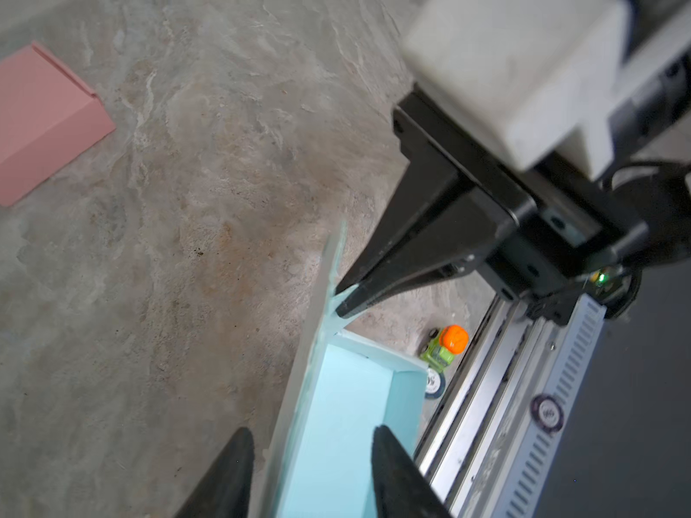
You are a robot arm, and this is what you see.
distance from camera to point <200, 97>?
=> 39.8 centimetres
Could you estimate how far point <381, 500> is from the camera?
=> 7.8 centimetres
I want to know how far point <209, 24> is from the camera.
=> 44.4 centimetres
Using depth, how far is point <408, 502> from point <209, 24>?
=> 58.8 centimetres
